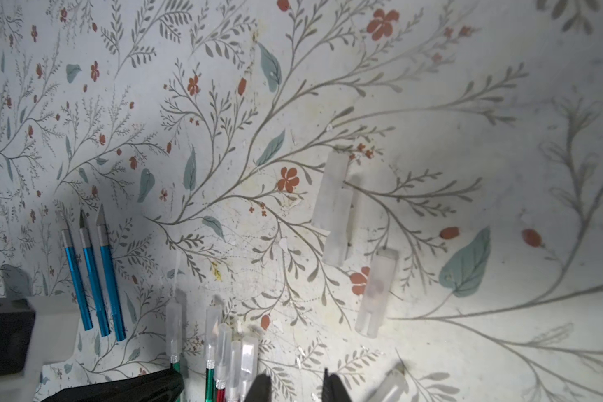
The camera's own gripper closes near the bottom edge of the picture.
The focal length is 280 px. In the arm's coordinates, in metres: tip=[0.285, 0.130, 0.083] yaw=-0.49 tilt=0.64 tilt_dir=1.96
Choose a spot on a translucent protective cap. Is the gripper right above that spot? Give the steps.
Translucent protective cap: at (250, 340)
Going straight down, the gripper lands at: (358, 326)
Offset right in the picture ≈ -0.080 m
Offset up in the picture ≈ -0.029 m
Picture right, in the arm's axes = (cos(yaw), sin(yaw)) = (cos(-0.49), sin(-0.49)) = (0.882, -0.471)
Picture up, in the arm's axes = (-sin(yaw), cos(yaw)) = (0.471, 0.882)
Move = offset right × picture right + offset up × picture up = -0.080 × (0.882, -0.471) + (-0.029) × (0.471, 0.882) = (-0.084, 0.012) m
Goal = tip + move = (0.285, 0.130) + (-0.084, 0.012) = (0.201, 0.142) m
Length of the move = √((-0.084)² + 0.012²) = 0.085 m
Lined up (within 0.02 m)? 0.085 ≥ 0.02, so no
